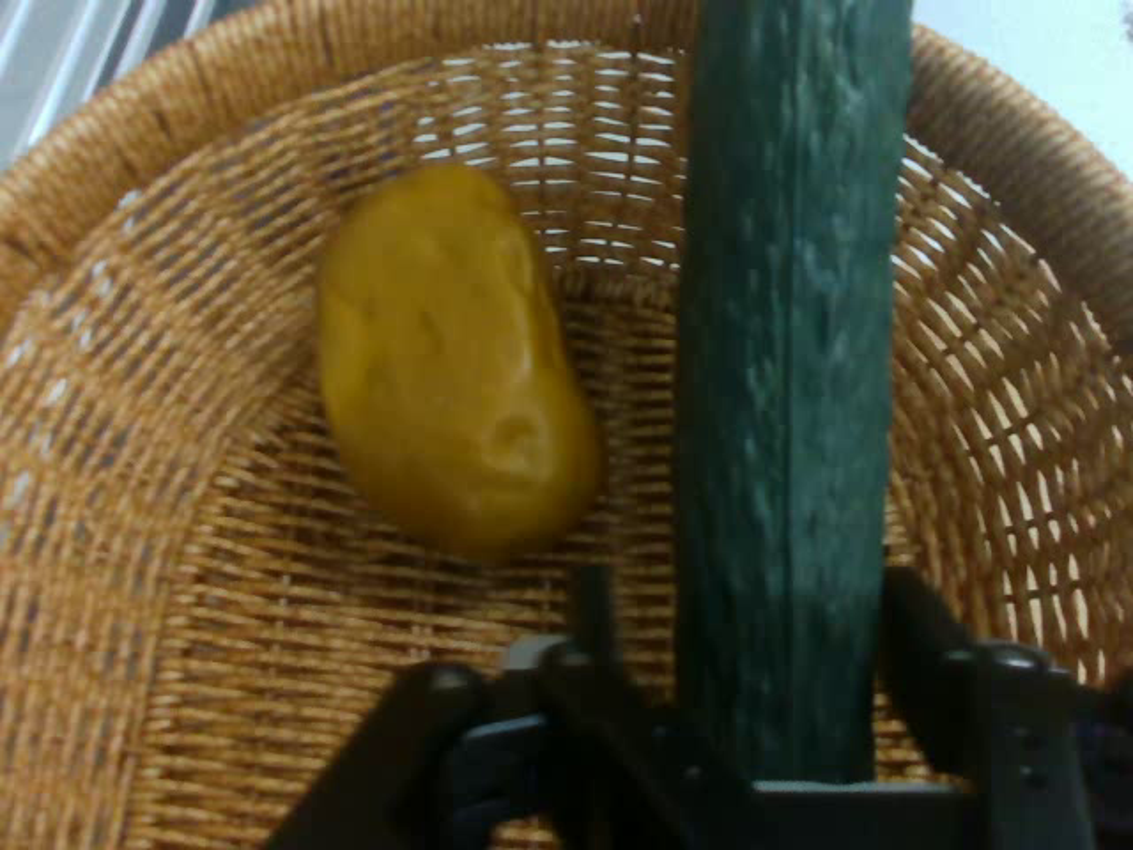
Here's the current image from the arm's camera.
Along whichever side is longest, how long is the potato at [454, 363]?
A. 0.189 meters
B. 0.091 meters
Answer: B
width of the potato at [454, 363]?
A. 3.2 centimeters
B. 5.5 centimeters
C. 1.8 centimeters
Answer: B
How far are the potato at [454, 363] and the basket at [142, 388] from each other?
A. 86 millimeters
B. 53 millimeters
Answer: A
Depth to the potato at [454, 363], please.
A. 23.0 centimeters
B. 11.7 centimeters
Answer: A
